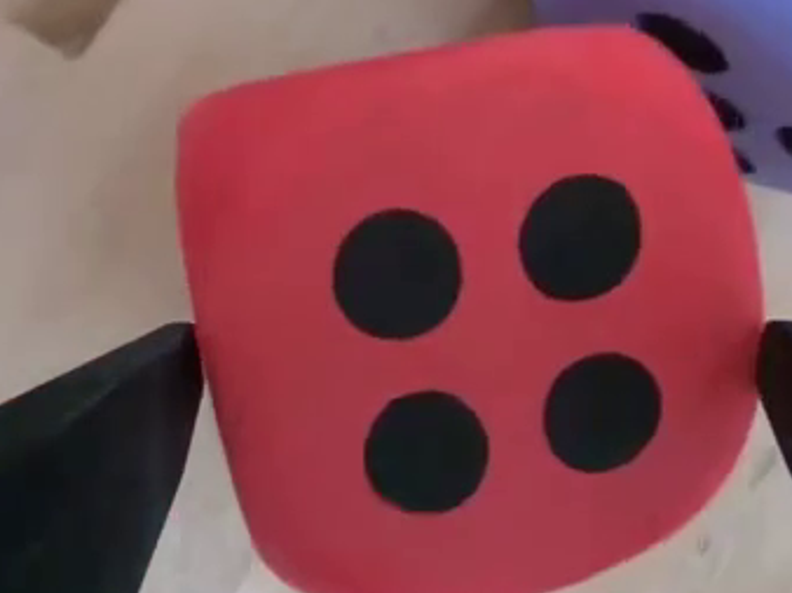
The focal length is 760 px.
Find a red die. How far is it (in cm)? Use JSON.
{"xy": [472, 350], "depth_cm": 10.2}
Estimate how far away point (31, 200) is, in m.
0.17
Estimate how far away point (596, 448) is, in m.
0.11
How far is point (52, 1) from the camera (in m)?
0.16
